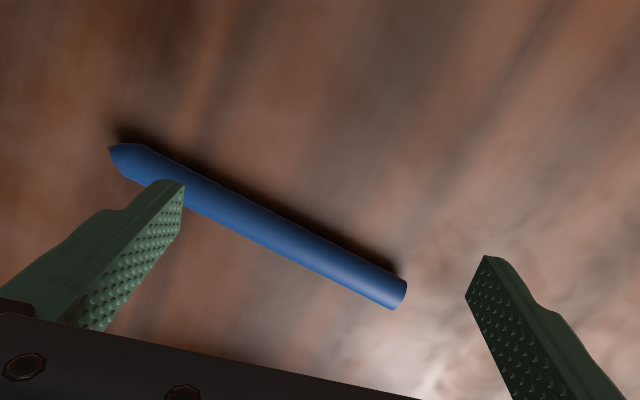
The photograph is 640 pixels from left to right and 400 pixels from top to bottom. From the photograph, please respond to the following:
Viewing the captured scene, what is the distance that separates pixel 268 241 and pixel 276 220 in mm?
10

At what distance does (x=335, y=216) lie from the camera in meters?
0.19

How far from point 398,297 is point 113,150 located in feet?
0.47

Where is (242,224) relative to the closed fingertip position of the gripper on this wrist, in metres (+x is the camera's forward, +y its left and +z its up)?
(0.029, 0.038, 0.005)

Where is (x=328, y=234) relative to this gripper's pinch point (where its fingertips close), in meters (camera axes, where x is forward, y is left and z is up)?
(0.046, 0.000, -0.001)

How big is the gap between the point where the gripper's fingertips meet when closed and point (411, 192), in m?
0.06

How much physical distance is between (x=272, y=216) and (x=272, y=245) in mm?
13

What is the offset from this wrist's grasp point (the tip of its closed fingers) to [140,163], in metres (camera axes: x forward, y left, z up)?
(0.022, 0.081, 0.031)

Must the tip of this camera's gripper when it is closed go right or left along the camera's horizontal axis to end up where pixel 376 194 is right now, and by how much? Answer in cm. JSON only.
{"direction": "right", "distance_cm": 2.2}

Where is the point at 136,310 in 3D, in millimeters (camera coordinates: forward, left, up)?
(220, 99, -60)

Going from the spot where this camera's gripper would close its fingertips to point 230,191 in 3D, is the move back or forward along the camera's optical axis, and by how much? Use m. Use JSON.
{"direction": "forward", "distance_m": 0.033}

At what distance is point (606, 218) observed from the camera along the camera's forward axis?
18.7cm

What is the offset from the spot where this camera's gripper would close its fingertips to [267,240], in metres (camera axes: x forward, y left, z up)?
(0.031, 0.028, -0.002)

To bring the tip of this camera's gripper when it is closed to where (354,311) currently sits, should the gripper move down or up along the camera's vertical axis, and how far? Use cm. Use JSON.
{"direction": "down", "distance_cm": 4.2}

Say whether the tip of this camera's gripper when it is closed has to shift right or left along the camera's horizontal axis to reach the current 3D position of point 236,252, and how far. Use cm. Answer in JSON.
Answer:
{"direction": "left", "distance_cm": 4.6}

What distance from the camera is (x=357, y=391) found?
63 mm

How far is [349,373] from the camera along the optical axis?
0.748ft

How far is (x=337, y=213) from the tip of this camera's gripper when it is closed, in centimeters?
4.3

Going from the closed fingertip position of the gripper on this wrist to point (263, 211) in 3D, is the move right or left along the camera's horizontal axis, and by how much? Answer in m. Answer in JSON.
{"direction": "left", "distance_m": 0.030}

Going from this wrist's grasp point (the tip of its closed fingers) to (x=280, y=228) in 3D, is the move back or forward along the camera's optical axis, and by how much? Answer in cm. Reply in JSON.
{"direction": "forward", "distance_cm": 3.1}
